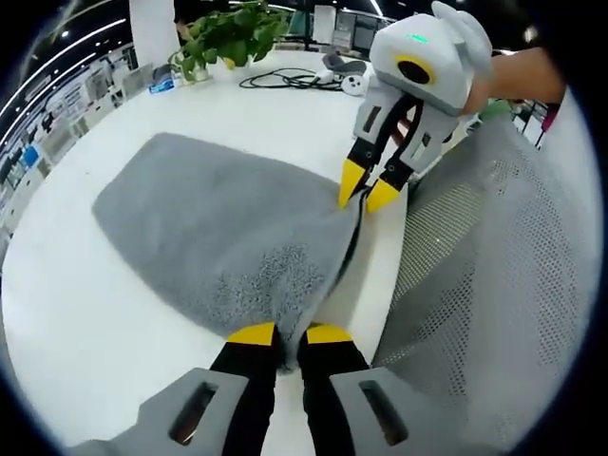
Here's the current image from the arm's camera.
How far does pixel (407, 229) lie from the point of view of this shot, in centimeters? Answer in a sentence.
The camera sees pixel (407, 229) at a depth of 20.4cm.
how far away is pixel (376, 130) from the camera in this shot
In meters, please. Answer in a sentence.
Pixel (376, 130) appears at a camera distance of 0.158m.
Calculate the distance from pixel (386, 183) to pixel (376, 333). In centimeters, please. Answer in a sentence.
The direct distance between pixel (386, 183) and pixel (376, 333) works out to 12.9cm.
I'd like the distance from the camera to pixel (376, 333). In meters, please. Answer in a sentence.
Pixel (376, 333) sits 0.141m from the camera.
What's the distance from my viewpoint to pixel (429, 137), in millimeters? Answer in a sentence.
Seen from the camera, pixel (429, 137) lies at a depth of 131mm.
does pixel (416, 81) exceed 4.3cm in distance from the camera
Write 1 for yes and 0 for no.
1
